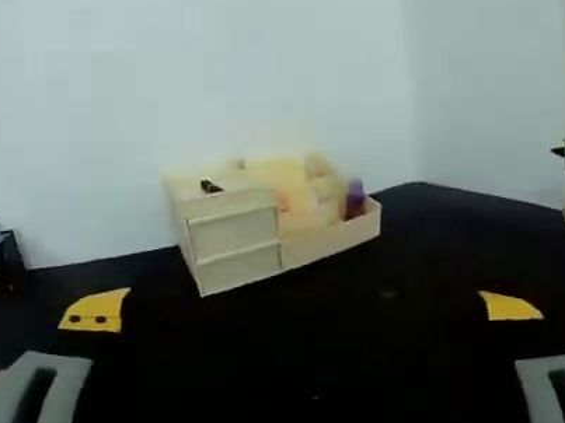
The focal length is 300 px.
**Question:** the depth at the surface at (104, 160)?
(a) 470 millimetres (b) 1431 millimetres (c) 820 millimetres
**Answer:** a

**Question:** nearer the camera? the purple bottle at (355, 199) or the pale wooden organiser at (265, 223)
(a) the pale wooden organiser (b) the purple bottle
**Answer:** a

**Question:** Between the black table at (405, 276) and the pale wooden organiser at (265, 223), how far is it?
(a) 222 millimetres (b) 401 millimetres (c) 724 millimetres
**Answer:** a

